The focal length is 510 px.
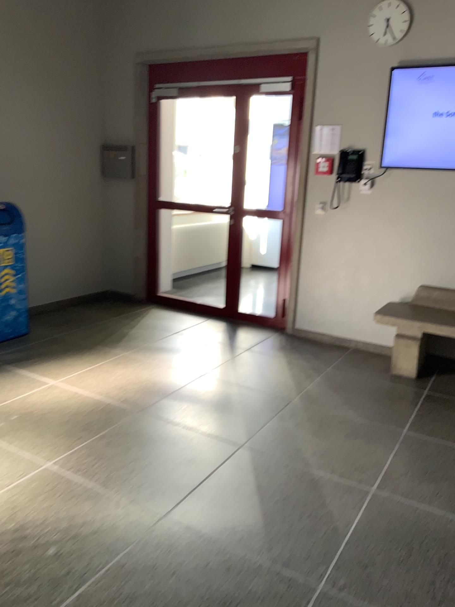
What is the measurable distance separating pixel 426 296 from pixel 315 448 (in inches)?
68.0

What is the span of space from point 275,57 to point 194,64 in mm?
838

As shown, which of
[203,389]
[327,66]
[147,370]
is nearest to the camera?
[203,389]

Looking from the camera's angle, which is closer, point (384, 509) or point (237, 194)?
point (384, 509)

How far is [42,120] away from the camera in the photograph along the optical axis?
4.77 m

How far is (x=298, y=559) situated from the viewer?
6.27ft

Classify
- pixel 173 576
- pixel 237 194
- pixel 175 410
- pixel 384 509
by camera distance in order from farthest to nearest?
1. pixel 237 194
2. pixel 175 410
3. pixel 384 509
4. pixel 173 576

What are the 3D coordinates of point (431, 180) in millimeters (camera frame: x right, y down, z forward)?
(1521, -911, 3814)

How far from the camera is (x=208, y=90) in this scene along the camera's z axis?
4695 millimetres

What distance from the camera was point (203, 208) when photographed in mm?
4980

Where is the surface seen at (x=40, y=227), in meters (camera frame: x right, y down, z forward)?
(-1.79, -0.70, 4.84)

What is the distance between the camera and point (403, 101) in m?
3.74

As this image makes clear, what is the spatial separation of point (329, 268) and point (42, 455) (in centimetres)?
276

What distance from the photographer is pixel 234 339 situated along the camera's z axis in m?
4.44

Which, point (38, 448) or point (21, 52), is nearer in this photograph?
point (38, 448)

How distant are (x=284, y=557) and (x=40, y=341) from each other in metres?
2.87

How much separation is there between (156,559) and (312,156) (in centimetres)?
333

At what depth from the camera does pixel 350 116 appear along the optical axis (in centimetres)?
402

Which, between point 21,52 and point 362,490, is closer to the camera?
point 362,490

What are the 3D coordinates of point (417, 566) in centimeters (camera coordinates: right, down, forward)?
(71, 99, 190)

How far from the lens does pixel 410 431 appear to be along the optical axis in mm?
2920

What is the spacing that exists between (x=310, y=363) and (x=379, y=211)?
4.35 ft

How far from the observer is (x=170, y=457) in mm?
2549
